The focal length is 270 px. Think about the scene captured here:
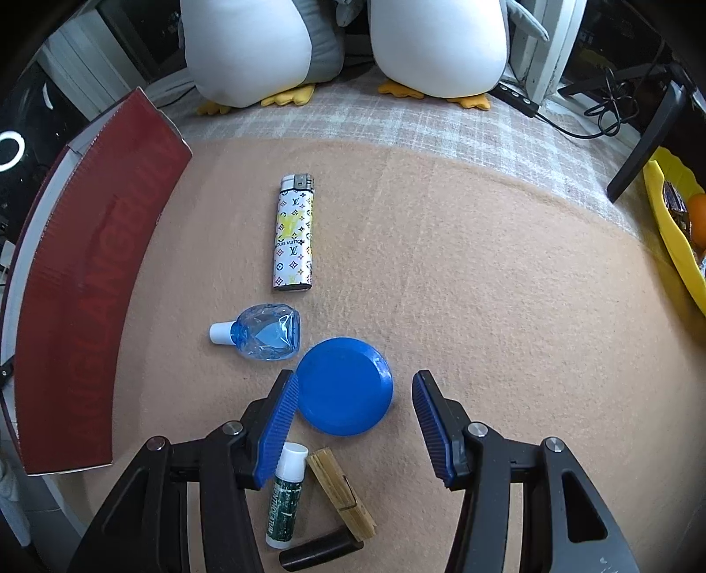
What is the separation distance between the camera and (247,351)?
143 mm

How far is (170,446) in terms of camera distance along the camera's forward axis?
64 millimetres

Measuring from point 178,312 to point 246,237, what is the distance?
7.3 centimetres

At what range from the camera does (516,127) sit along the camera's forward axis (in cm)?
17.6

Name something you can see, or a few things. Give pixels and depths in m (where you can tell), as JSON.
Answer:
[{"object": "yellow fruit tray", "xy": [675, 234]}, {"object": "lip balm", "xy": [287, 498], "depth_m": 0.115}, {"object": "patterned lighter", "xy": [294, 234], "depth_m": 0.156}, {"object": "black cylinder", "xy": [320, 551]}, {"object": "blue dropper bottle", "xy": [265, 331], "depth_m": 0.141}, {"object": "blue round lid", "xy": [345, 386], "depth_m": 0.128}]

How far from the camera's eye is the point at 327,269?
15.8 cm

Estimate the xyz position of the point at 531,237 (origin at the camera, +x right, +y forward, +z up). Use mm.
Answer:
(118, 149, 45)

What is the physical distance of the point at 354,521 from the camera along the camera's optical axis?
0.110 m

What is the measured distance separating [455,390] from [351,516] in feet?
0.289

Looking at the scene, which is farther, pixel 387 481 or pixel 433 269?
pixel 433 269

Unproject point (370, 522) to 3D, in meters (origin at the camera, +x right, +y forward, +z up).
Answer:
(0.009, 0.113, -0.118)

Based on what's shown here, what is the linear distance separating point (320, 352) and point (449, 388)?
0.070m

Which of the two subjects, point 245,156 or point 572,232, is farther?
point 245,156

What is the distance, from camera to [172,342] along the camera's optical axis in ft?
0.524

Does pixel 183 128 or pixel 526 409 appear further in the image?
pixel 183 128

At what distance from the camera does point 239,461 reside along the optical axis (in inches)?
2.54

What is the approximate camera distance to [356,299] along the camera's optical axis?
0.499 ft

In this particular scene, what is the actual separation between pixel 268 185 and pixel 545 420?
24.4 cm
